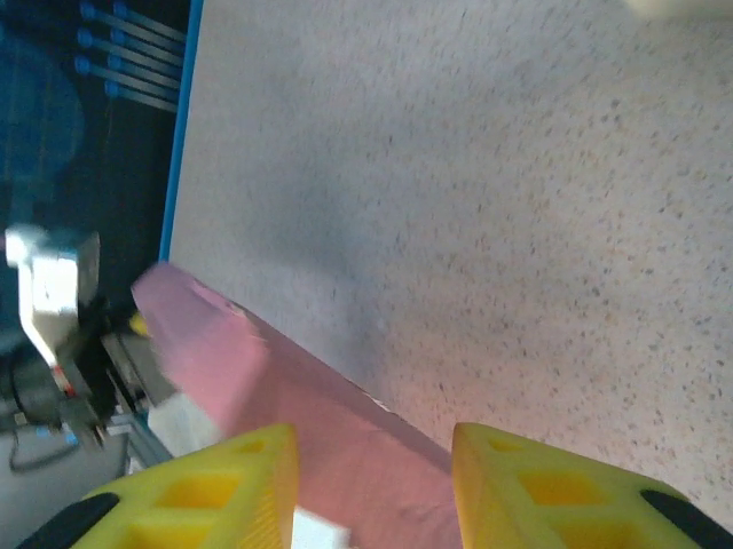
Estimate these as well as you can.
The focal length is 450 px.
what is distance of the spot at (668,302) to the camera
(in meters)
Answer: Roughly 0.225 m.
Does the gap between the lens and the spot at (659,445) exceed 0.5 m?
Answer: No.
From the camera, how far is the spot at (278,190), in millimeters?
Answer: Roughly 482 mm.
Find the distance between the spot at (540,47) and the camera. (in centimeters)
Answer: Roughly 28.1 cm.
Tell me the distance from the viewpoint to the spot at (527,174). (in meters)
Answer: Roughly 0.283 m.
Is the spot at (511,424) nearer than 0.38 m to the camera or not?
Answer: Yes.
